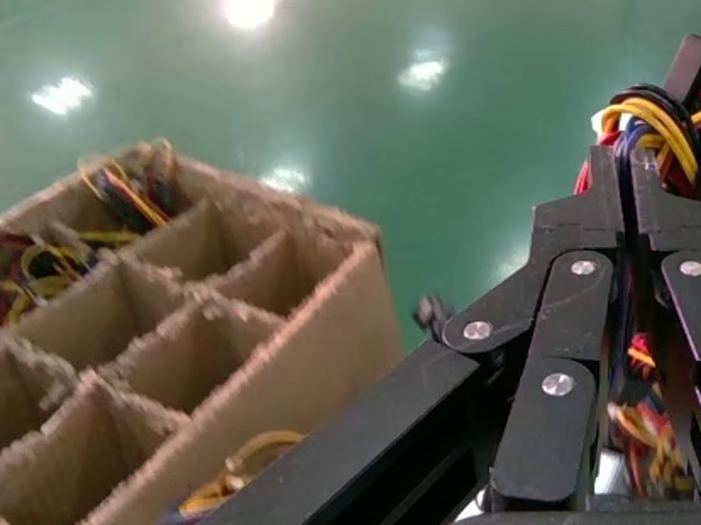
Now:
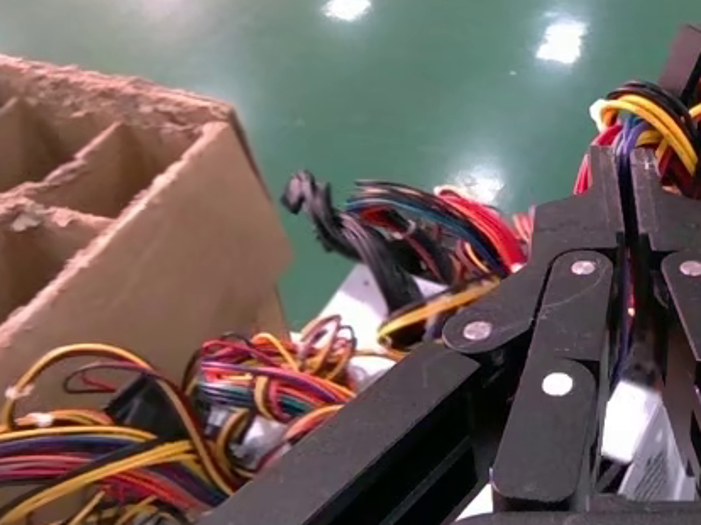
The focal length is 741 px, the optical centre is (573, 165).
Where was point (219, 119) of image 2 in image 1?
[367, 240]
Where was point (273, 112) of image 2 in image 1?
[356, 182]
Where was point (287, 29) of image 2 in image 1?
[376, 104]
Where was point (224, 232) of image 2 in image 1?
[361, 334]
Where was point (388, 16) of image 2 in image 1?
[470, 100]
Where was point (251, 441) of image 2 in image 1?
out of view
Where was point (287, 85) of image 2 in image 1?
[371, 157]
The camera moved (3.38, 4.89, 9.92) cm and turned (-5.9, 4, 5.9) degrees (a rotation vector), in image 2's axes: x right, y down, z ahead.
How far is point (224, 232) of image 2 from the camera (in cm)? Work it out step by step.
Match in image 1: (361, 334)
Lens distortion: small
Without the rotation = (361, 334) rotated by (5.9, -4, -5.9) degrees = (323, 282)
Shift in x = 323 - 224 = 99 px
Pixels from centre = 323 - 573 = -250 px
Depth = (focal length × move right - pixels from centre × move ahead) / shift = (741 × 3.38 - (-250) × 9.92) / 99 = (2504.58 - (-2480)) / 99 = 4984.58 / 99 = 50.3 cm
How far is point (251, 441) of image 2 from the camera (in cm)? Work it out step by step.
Match in image 1: out of view, so can't triangulate
Depth by eye ≈ 34.4 cm
